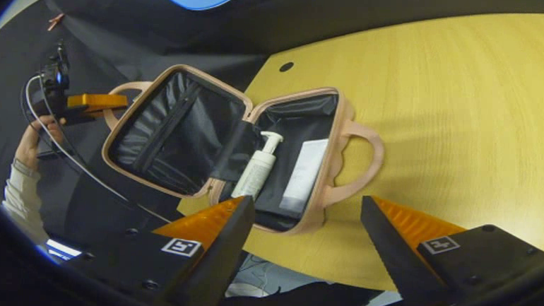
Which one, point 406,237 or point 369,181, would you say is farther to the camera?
point 369,181

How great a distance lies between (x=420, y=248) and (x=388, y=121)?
0.32 metres

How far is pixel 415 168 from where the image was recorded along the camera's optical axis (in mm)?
263

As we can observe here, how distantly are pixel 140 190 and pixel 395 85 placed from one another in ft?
3.27

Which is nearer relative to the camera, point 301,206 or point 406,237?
point 406,237

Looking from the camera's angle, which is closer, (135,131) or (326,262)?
(326,262)

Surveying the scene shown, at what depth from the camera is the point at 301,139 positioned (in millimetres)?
424

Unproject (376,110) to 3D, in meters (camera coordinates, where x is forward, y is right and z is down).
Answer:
(0.362, 0.195, -0.088)

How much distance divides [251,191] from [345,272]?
252mm

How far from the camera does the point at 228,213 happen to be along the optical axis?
0.427 ft

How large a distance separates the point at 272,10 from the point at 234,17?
122 mm

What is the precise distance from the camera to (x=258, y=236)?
1.273 ft

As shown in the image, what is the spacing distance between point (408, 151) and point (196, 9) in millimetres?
655

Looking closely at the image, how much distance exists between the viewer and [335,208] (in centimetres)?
31.7

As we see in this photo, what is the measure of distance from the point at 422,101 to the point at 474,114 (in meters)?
0.11

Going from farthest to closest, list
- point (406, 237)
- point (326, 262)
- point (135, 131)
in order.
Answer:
point (135, 131) > point (326, 262) > point (406, 237)

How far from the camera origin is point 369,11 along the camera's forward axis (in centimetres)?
39.3

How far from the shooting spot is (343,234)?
28.7 cm

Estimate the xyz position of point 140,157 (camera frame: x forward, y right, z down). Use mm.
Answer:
(409, -301, 20)

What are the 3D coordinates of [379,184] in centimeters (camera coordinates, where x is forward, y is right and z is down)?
(29.1, 15.9, 5.7)

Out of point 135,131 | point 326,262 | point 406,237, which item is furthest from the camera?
point 135,131

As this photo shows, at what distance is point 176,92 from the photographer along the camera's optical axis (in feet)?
1.48

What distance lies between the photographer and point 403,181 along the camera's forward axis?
10.54 inches
